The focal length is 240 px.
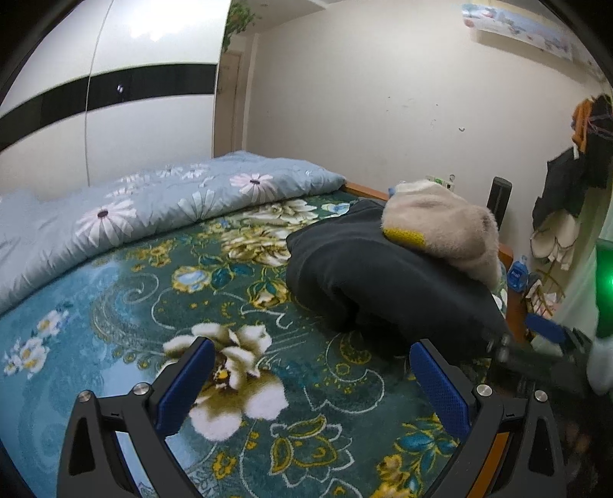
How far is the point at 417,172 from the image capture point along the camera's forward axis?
1698mm

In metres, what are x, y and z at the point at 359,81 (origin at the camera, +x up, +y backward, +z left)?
(1.805, -1.743, -0.493)

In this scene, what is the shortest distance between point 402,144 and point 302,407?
2068 millimetres

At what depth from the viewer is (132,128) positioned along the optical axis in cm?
112.8

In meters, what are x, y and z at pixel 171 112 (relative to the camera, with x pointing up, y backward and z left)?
(1.204, -1.319, 1.083)

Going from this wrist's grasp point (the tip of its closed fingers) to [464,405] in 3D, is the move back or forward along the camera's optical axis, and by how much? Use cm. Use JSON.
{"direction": "back", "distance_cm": 7.4}

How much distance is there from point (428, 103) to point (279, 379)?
208.1cm

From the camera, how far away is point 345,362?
0.871ft

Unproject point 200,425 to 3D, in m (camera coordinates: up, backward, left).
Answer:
(-0.162, -0.176, 0.109)

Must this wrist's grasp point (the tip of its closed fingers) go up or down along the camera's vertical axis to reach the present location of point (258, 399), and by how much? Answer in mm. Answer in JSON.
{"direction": "down", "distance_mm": 108}

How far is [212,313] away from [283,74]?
3398mm

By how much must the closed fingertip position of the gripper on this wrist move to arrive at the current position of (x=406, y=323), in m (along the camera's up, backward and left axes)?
(-0.025, -0.090, -0.100)

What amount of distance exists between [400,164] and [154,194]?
187.0cm

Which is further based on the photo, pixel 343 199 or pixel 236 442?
pixel 343 199

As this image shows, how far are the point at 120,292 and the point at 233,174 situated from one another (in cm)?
55.8

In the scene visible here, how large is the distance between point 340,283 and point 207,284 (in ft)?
0.81

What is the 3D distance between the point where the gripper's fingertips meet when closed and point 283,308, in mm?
217

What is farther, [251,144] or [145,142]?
[251,144]

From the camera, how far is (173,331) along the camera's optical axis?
27.8 centimetres

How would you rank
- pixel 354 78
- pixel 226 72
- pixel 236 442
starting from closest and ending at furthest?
pixel 236 442
pixel 354 78
pixel 226 72

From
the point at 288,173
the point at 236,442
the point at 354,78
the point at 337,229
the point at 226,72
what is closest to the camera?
the point at 236,442

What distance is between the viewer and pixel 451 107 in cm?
124.8

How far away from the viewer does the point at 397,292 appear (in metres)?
0.23

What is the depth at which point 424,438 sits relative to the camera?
174 millimetres

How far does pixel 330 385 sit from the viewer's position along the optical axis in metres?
0.24

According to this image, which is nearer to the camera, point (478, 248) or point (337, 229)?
point (478, 248)

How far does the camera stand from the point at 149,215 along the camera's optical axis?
49.5 cm
